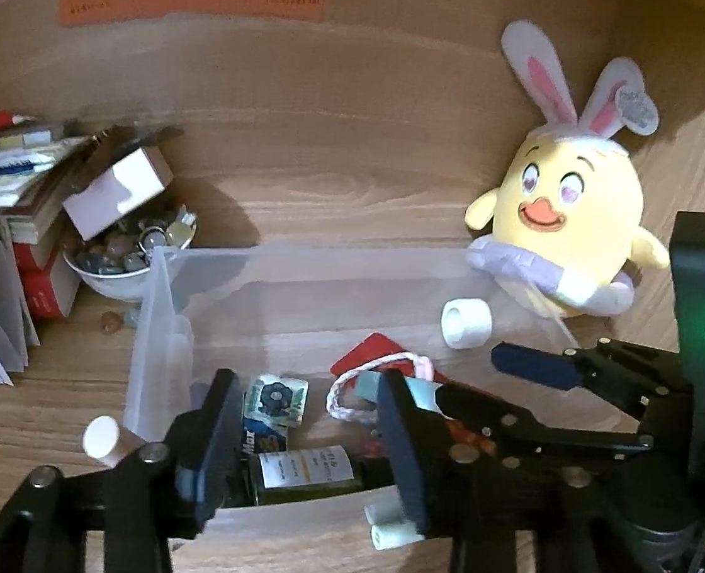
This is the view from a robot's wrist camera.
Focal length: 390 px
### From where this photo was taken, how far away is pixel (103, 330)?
Close to 24.9 cm.

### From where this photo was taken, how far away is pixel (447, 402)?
Close to 18.4 cm.

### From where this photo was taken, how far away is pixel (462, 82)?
Close to 31.3 cm.

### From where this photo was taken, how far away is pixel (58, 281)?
Close to 22.1 cm.

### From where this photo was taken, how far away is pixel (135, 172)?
Close to 22.0 cm.

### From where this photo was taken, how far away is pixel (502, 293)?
Close to 29.8 cm.

